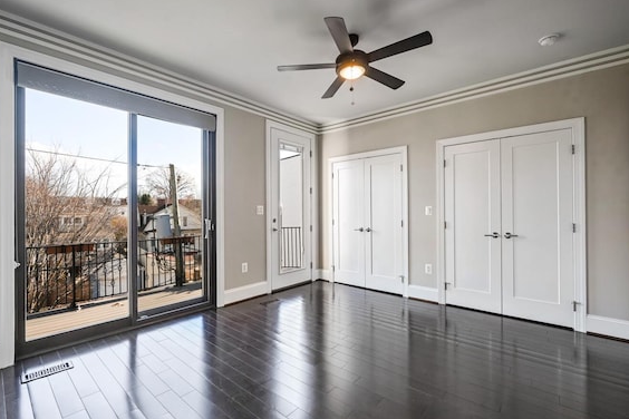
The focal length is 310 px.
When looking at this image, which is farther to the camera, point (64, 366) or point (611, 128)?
point (611, 128)

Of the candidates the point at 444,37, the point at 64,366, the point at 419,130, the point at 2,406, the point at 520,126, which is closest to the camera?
the point at 2,406

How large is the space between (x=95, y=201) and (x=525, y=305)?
15.7 ft

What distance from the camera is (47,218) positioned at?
9.28 feet

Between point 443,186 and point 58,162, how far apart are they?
431 cm

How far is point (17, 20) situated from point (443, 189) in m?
4.62

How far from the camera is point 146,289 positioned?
3563 millimetres

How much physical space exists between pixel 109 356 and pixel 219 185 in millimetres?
2135

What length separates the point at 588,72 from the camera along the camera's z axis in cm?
324

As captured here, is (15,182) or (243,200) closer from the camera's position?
(15,182)

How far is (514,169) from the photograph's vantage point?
363cm

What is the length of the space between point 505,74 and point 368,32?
1.92 meters

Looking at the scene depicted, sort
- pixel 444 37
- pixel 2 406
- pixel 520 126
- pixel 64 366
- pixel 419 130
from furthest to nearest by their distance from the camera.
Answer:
pixel 419 130, pixel 520 126, pixel 444 37, pixel 64 366, pixel 2 406

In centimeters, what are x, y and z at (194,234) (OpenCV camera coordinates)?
(-152, 32, 388)

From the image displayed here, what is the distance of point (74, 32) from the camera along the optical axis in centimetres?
267

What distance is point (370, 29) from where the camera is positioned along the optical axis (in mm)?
2675

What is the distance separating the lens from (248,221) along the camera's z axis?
4333 millimetres

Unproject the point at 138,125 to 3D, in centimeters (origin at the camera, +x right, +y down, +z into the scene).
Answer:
(-188, -90, 326)

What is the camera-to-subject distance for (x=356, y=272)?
16.6 feet

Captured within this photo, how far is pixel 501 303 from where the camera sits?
3.72 meters

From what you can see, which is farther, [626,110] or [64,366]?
[626,110]

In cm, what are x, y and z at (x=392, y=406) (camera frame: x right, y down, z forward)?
(48, 122, 193)

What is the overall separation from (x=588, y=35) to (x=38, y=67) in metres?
4.76
